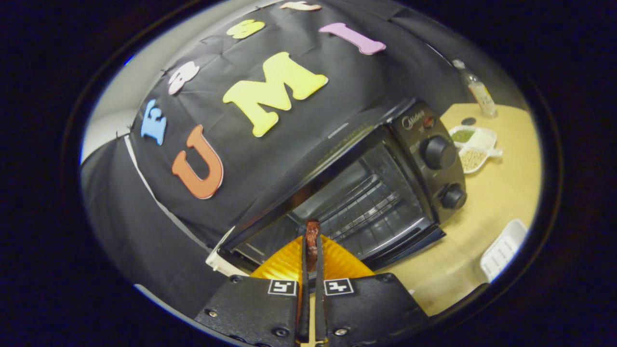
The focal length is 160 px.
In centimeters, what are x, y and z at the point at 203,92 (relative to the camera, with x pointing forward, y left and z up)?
(47.6, 51.7, 45.4)

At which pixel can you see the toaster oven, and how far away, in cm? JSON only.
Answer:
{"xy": [366, 193], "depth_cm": 33.2}

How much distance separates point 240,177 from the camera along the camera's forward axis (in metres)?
0.56

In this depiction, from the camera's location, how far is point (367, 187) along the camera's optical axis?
1.112 feet

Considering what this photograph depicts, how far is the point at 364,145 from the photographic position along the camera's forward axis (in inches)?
5.13

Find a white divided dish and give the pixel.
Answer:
(475,144)

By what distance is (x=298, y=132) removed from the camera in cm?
52.5

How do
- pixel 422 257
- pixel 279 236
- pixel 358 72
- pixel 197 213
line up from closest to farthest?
pixel 422 257
pixel 279 236
pixel 358 72
pixel 197 213

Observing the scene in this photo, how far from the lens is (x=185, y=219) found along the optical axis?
0.60 m

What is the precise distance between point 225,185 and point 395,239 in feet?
2.02

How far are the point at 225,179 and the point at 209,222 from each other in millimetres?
296

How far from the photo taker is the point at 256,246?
22.1 cm

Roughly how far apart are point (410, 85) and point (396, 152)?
644 mm

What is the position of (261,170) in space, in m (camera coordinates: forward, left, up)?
(0.555, 0.192, 0.027)

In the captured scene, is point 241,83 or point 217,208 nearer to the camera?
point 241,83

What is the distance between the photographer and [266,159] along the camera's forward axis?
1.793ft

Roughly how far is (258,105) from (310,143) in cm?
26.8

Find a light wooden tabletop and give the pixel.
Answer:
(501, 193)

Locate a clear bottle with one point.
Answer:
(477, 89)

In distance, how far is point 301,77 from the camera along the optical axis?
47.8 cm

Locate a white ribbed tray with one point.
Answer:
(503, 250)

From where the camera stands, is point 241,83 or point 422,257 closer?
point 422,257
